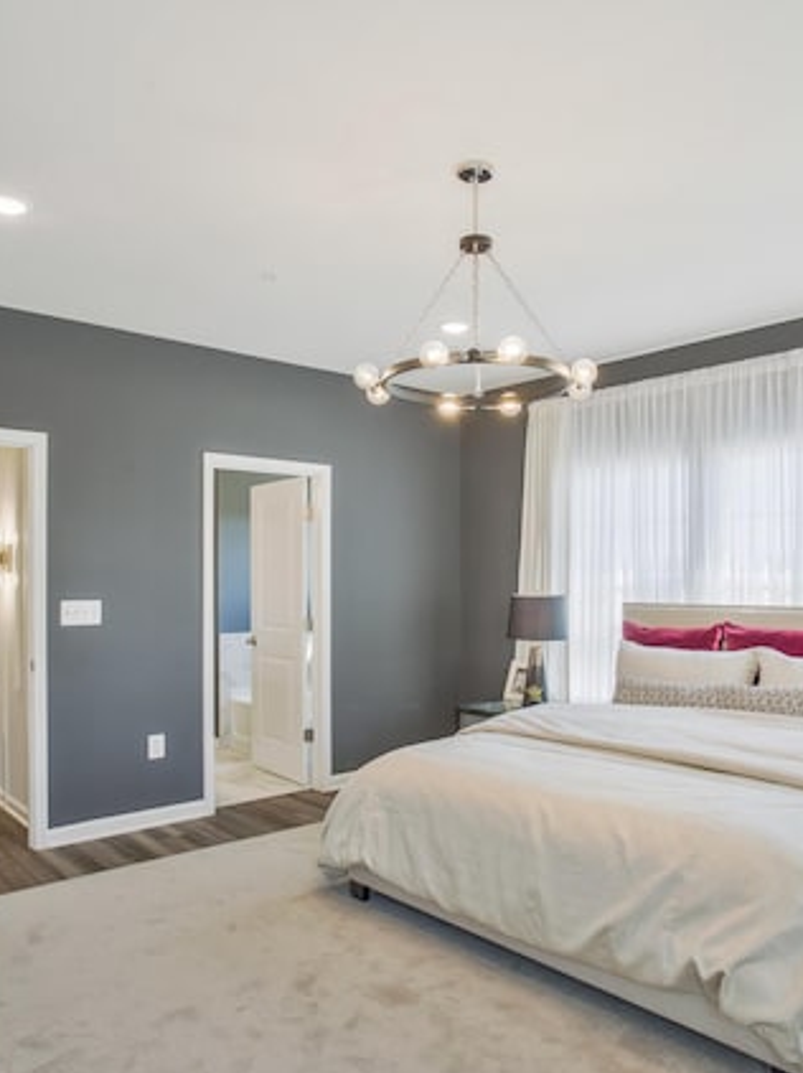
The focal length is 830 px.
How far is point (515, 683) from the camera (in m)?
5.449
